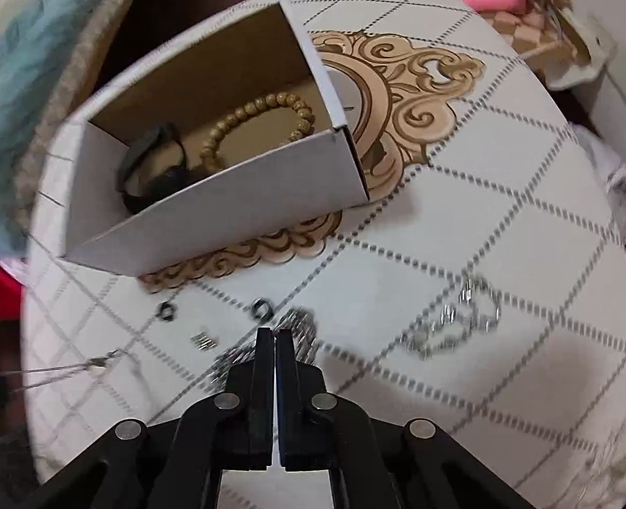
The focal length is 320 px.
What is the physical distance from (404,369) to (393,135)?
0.136 meters

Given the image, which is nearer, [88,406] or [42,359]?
[88,406]

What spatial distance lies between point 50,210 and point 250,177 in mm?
347

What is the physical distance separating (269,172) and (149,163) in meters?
0.172

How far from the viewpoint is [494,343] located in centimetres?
13.9

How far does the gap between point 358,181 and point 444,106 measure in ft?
0.303

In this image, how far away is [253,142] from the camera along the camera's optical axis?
0.695 ft

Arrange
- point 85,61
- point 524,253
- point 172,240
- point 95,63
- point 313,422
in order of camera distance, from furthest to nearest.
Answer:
point 95,63
point 85,61
point 172,240
point 524,253
point 313,422

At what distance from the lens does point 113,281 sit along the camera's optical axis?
0.225 metres

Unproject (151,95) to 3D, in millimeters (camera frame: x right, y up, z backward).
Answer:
(-117, 120, -192)

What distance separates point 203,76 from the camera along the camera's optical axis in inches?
7.54

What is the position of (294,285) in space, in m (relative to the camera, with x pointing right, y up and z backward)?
(-0.010, -0.018, -0.178)

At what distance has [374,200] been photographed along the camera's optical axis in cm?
17.8

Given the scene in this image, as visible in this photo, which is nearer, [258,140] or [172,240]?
[172,240]

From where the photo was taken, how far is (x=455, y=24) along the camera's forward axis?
0.191m

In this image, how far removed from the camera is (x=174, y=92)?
19.6cm

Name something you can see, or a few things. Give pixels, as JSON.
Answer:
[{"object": "chain", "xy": [301, 324]}, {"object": "thin silver bracelet", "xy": [455, 319]}]

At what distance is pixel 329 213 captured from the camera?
0.183 metres
